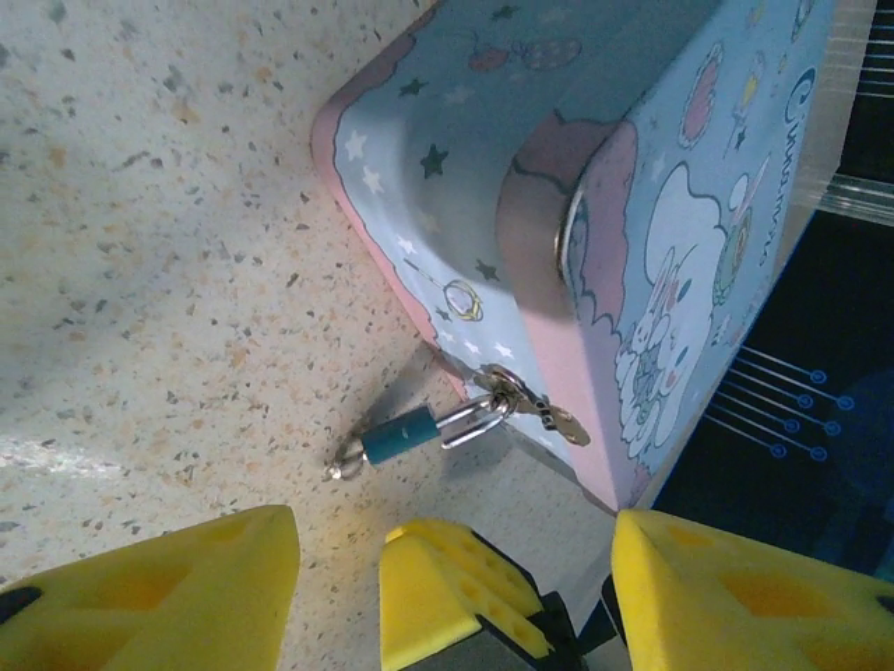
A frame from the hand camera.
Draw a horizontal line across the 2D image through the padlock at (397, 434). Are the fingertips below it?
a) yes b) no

a

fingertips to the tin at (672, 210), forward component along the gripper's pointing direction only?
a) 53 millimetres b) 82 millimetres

a

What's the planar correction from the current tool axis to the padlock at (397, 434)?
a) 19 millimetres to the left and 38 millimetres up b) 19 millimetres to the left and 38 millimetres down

b

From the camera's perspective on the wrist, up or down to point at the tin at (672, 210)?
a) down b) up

b

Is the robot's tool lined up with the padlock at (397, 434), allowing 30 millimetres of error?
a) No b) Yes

a

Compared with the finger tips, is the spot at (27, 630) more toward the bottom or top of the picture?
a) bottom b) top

a

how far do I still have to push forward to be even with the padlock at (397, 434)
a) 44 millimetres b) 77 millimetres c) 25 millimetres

b

